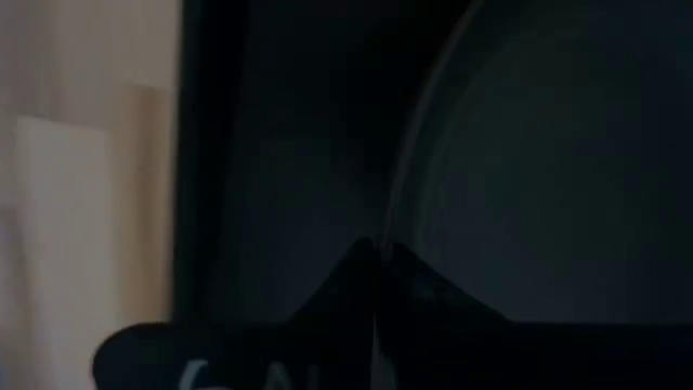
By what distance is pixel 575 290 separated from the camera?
13.6 cm

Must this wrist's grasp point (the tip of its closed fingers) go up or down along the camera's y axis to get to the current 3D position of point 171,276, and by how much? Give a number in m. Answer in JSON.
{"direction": "down", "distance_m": 0.025}

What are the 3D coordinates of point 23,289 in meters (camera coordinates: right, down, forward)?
(-0.180, 0.050, 0.192)

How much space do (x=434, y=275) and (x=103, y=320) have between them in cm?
21.5

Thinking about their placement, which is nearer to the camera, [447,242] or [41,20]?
[447,242]

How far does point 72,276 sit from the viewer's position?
19.2 cm

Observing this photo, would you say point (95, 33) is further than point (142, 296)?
No

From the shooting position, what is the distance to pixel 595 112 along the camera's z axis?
126 millimetres

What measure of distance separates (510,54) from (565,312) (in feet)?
0.327

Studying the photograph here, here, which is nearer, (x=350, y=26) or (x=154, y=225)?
(x=350, y=26)

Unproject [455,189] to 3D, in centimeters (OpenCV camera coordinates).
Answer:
(3.6, -0.3, 12.0)

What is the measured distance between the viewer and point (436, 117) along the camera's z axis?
11.5 centimetres

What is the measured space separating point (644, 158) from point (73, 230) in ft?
0.867

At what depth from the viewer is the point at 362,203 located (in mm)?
194

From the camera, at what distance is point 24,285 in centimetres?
19.1

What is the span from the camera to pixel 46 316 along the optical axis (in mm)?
200

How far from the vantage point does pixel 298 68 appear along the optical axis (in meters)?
0.162

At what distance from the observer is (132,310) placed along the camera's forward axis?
0.669 feet

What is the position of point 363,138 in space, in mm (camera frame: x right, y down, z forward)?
(7, -31, 179)

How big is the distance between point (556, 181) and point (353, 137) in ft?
0.304

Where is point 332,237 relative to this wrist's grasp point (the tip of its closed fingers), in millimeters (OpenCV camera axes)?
(-19, 3, 90)

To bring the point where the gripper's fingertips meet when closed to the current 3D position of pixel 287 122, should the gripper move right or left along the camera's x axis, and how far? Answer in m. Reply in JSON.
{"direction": "left", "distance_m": 0.040}

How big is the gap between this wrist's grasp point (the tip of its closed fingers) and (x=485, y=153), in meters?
0.052

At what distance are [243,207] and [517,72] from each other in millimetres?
140

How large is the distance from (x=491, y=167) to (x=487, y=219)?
18 millimetres

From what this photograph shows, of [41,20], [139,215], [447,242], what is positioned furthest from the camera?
[139,215]

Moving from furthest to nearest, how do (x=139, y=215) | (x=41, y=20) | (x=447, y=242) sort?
(x=139, y=215)
(x=41, y=20)
(x=447, y=242)
